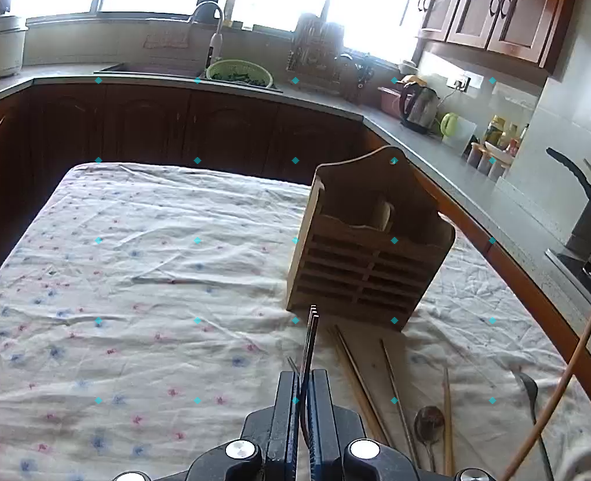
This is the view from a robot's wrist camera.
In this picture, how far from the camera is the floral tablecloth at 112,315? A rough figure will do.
The floral tablecloth at 112,315 is at a depth of 31 centimeters.

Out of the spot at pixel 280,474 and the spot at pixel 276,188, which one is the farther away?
Comparing the spot at pixel 280,474 with the spot at pixel 276,188, the object at greater depth is the spot at pixel 276,188.

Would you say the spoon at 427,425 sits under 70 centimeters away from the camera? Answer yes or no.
Yes

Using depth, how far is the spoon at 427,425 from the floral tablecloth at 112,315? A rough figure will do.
The floral tablecloth at 112,315 lies at a distance from the spoon at 427,425 of about 31 centimeters.

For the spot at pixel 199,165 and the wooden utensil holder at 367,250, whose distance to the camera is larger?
Between the spot at pixel 199,165 and the wooden utensil holder at 367,250, the object deeper in the scene is the spot at pixel 199,165.

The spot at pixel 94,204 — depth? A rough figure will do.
From the viewpoint of this photo, the spot at pixel 94,204 is 46 centimeters away.

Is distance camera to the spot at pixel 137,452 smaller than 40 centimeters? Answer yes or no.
Yes

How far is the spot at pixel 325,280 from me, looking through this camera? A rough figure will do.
In camera coordinates, the spot at pixel 325,280 has a depth of 37 centimeters.

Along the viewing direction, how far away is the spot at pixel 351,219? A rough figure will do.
Seen from the camera, the spot at pixel 351,219 lies at a depth of 38 centimeters.

